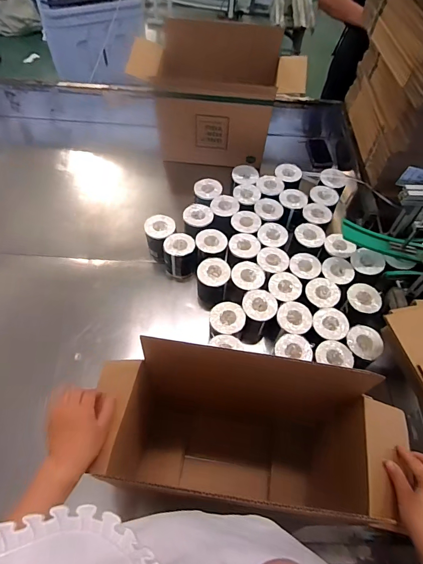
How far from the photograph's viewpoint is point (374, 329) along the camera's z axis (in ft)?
3.174

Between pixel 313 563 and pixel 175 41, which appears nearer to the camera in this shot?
pixel 313 563

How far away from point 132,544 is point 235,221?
94.0 centimetres

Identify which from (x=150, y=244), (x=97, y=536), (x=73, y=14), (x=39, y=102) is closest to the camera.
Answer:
(x=97, y=536)

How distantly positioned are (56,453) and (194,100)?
1064 millimetres

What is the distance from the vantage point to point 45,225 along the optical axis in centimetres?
127.8

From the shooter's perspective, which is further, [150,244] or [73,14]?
[73,14]

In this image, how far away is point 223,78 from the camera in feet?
3.907

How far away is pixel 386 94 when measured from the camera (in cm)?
109.6

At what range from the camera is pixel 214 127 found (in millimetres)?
1241

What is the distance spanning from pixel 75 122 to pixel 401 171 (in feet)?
4.334

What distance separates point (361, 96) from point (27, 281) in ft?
4.133

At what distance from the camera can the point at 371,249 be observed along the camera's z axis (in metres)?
1.044

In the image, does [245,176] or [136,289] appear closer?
[136,289]

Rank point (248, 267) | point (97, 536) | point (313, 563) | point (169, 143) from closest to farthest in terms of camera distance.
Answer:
point (97, 536), point (313, 563), point (248, 267), point (169, 143)

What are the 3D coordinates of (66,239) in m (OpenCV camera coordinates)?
(-0.501, -0.146, 1.254)

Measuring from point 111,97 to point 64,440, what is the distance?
50.75 inches

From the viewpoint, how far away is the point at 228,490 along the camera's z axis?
0.820 m

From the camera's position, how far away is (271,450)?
85.2cm

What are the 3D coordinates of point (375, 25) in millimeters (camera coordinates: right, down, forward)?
(467, -730, 1031)

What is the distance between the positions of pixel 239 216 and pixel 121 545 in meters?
0.960

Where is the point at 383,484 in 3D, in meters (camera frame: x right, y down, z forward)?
(0.270, 0.316, 0.566)

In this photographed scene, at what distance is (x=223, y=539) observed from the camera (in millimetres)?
346
